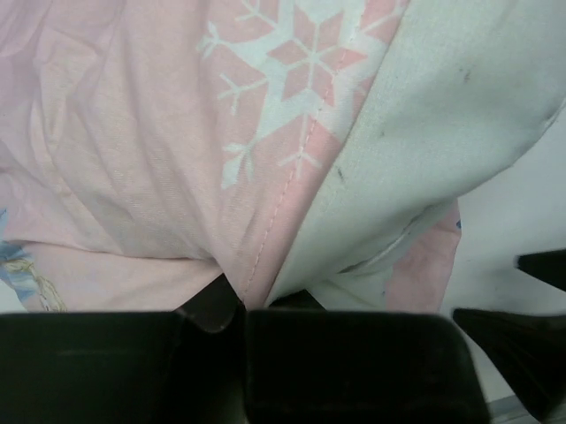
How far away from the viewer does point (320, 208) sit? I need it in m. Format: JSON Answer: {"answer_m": 0.085}
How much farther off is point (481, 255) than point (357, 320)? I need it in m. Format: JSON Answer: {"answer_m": 0.364}
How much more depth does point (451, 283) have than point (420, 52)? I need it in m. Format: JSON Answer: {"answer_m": 0.324}
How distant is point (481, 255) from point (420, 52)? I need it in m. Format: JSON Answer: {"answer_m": 0.392}
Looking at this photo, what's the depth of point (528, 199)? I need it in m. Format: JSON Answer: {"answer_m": 0.398}
